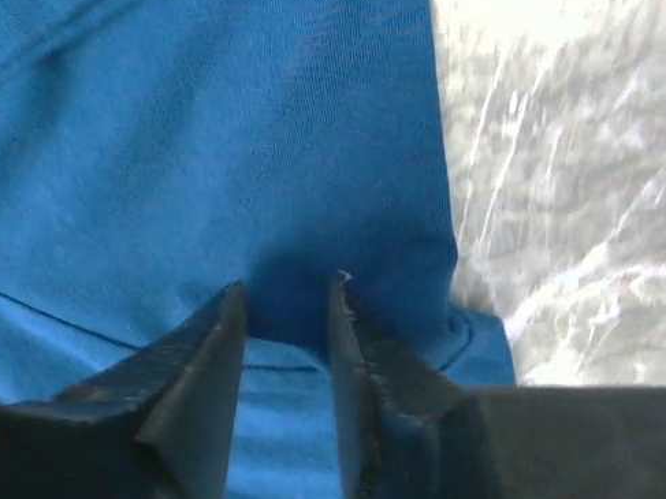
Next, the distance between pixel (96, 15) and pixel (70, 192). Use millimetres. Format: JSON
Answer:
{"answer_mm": 46}
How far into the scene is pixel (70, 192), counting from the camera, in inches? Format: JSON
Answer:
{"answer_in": 5.4}
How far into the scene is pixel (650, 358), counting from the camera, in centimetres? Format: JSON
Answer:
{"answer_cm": 16.8}
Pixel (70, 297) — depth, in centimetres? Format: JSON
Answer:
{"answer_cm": 15.3}
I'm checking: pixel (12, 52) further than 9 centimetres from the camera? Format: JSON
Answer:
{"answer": true}
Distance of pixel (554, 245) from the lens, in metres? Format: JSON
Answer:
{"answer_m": 0.150}
